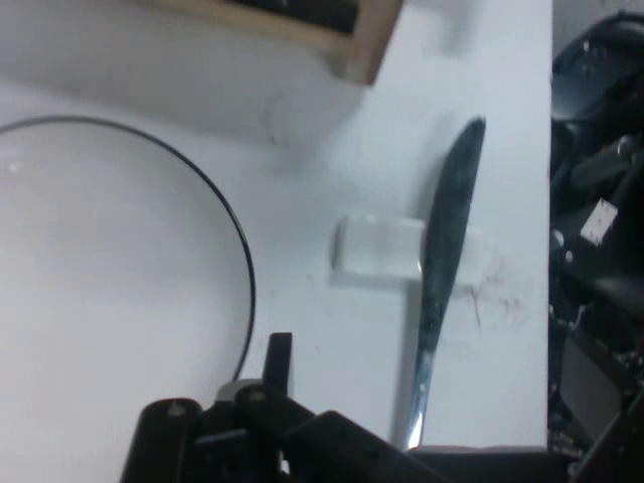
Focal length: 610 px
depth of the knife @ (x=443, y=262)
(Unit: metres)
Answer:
Approximately 0.295 metres.
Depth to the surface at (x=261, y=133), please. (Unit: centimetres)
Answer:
Approximately 32.2 centimetres.
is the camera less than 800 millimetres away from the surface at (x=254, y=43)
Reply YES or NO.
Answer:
YES.
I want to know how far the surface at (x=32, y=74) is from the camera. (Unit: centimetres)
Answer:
Approximately 31.9 centimetres.
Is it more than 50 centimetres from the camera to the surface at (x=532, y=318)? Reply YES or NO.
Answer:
NO.
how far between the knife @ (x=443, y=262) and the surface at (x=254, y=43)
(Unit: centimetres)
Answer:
Approximately 15.4 centimetres.
